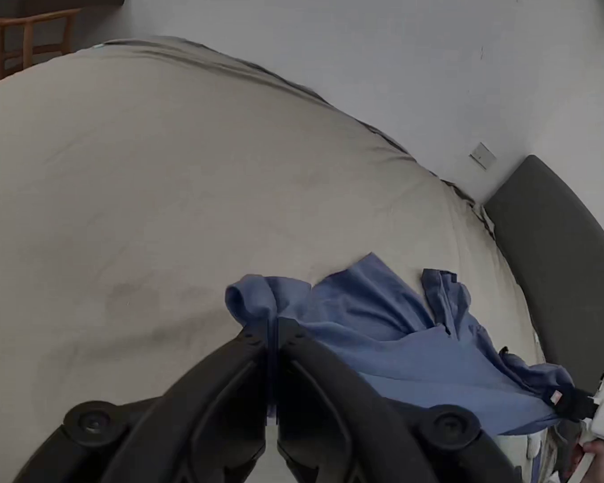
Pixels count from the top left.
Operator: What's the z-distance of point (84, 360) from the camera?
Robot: The depth is 14.9 cm.
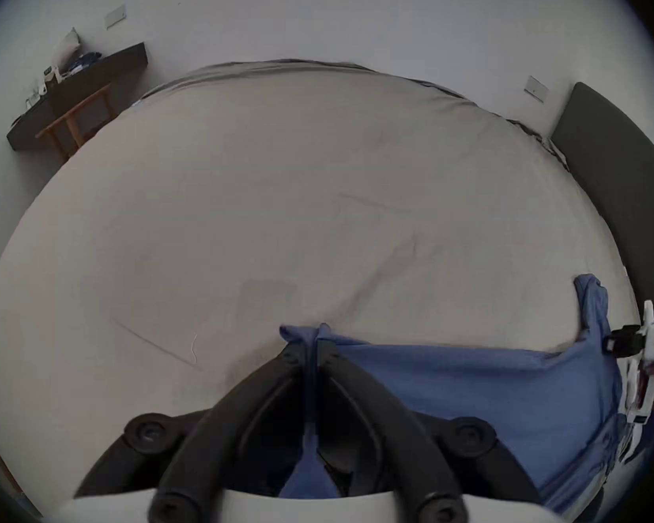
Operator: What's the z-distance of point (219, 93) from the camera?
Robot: The depth is 44.5 cm.
